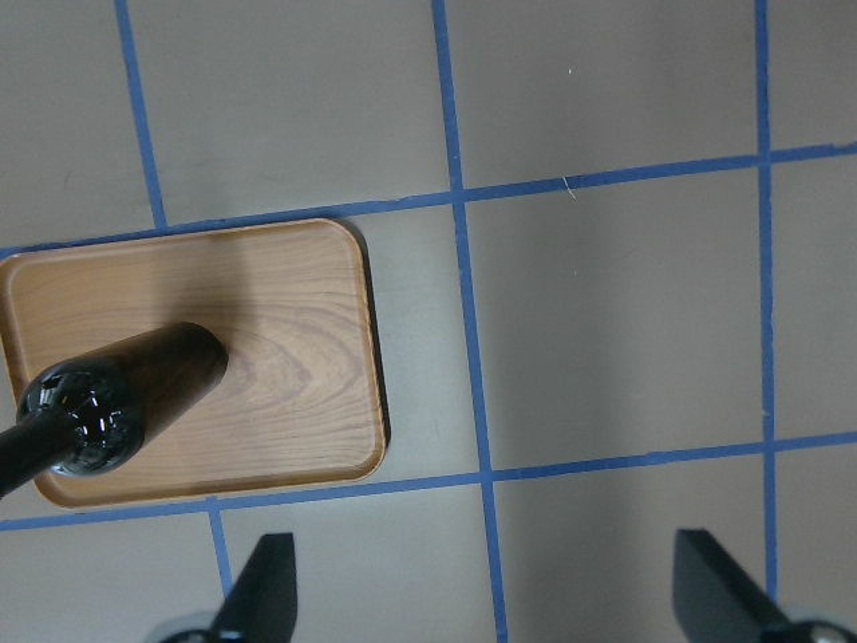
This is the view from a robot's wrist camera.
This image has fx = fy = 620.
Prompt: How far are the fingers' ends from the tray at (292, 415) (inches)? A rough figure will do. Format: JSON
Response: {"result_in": 15}

